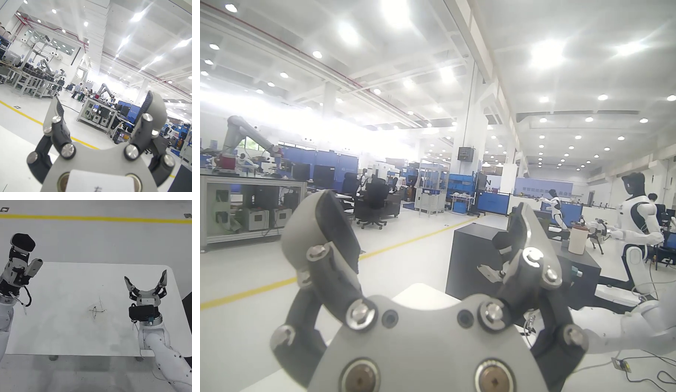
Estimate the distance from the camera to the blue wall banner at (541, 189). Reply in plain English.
6.56 meters from the camera.
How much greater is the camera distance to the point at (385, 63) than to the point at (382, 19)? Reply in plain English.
Roughly 1.39 meters.
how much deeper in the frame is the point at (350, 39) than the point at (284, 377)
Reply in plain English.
The point at (350, 39) sits 4.55 meters further back.
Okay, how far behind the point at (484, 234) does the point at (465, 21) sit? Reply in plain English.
It's 2.83 meters deeper.
